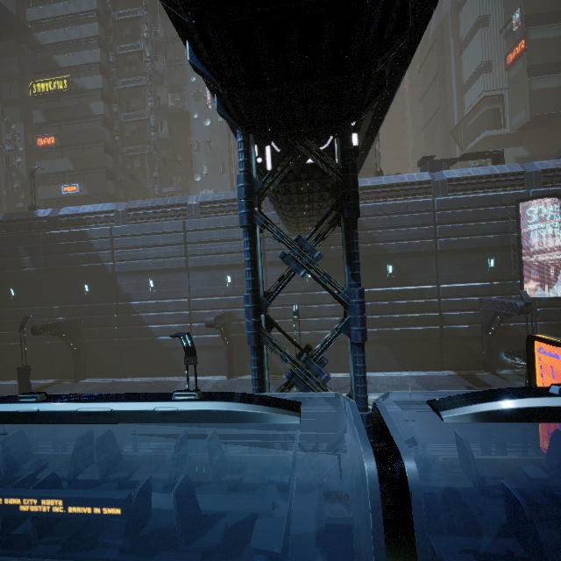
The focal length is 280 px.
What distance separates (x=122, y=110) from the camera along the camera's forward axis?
35125 millimetres

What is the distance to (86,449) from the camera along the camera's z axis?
5.39 metres

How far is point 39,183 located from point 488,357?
170 ft

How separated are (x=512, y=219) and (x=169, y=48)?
4115cm

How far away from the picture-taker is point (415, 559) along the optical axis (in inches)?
123

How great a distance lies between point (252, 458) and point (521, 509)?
410 cm

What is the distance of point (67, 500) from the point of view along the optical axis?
11.3 feet

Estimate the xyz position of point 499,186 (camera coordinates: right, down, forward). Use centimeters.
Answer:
(1511, -651, 1938)

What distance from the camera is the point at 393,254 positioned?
779 inches

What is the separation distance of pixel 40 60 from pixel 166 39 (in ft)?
48.3

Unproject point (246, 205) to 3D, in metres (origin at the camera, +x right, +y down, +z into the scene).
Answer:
(-0.84, -1.86, 6.95)

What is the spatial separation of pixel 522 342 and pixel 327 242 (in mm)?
14768

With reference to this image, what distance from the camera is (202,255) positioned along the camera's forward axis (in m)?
21.3

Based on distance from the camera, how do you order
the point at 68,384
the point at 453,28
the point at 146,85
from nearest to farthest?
the point at 68,384
the point at 146,85
the point at 453,28

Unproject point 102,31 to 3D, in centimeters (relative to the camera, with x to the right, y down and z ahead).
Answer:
(-2080, -2913, 3288)

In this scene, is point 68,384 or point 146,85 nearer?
point 68,384

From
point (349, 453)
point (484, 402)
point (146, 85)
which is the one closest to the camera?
point (484, 402)

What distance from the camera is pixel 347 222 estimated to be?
22.4 ft

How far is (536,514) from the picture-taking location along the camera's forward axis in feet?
14.0

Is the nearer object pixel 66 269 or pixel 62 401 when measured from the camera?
pixel 62 401

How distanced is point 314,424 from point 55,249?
23549mm

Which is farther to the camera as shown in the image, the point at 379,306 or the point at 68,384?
the point at 68,384

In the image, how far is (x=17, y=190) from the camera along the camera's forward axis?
116ft
